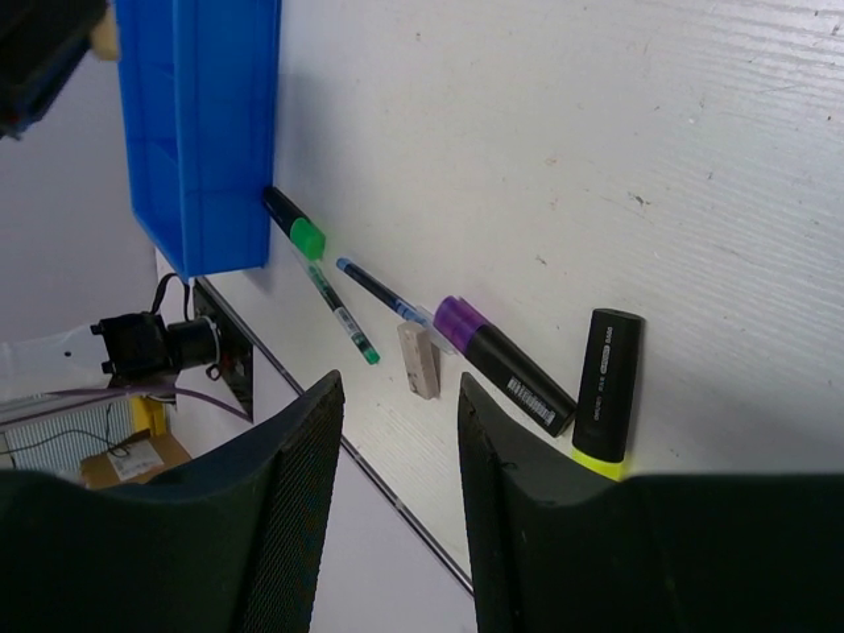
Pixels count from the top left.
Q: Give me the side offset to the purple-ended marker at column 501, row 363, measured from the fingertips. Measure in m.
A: right 0.051
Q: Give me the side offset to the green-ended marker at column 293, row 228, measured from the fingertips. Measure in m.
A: left 0.110
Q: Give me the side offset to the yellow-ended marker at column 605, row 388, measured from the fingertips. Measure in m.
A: right 0.094
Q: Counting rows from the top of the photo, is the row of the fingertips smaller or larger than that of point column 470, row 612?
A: smaller
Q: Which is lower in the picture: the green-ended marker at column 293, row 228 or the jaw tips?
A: the jaw tips
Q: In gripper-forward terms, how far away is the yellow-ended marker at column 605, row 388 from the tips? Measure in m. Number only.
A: 0.052
